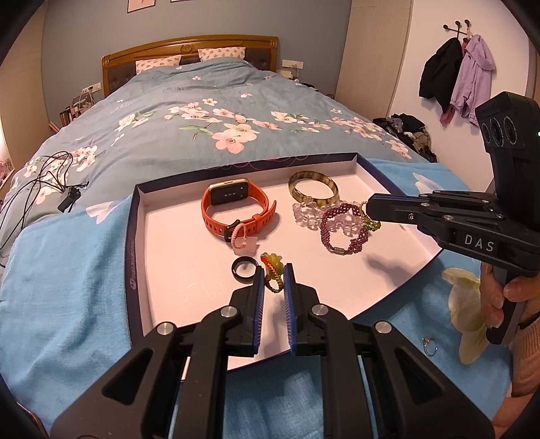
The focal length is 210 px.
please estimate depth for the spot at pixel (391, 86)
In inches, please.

56.7

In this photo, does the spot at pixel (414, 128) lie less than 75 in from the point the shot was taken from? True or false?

true

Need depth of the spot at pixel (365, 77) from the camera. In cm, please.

169.2

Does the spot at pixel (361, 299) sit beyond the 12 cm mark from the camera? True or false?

true

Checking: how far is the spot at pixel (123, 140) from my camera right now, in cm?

41.1

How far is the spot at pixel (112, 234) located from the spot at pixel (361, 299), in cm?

24.1

